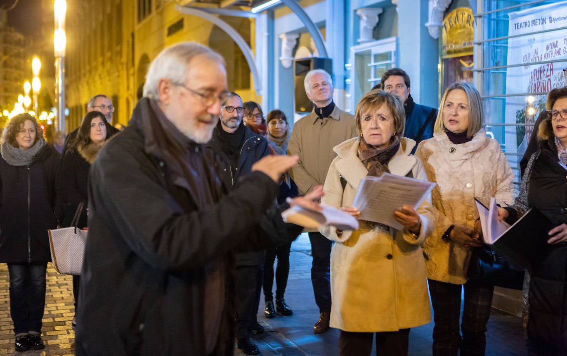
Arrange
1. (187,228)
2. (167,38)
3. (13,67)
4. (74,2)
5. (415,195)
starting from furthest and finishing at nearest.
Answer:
(13,67) → (74,2) → (167,38) → (415,195) → (187,228)

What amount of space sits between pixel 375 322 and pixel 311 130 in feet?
9.31

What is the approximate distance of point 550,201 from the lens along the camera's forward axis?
152 inches

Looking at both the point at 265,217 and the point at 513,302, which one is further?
the point at 513,302

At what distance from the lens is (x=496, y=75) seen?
6.78 meters

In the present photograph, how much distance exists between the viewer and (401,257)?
3666mm

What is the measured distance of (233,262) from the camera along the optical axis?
2.41 m

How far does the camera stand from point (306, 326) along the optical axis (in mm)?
5953

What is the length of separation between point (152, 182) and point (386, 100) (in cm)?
206

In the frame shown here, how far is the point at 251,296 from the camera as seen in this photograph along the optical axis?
5.34m

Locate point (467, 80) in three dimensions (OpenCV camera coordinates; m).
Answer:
(2.68, -1.42, 9.25)

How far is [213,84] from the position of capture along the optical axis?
2129 millimetres

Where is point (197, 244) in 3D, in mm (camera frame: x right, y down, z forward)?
(-261, 200, 1916)

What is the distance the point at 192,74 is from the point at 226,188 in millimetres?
572

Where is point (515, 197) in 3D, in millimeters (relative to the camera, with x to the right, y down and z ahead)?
(1547, 130, 4242)

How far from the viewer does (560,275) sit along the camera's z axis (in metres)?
3.75

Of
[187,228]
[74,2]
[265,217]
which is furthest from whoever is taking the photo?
[74,2]

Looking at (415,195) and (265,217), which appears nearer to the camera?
(265,217)

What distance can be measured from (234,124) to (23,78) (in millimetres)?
79530

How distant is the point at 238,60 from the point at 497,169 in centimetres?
1631

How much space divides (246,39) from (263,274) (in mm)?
13551

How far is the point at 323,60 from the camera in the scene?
10.9 metres

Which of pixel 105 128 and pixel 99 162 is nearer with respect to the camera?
pixel 99 162
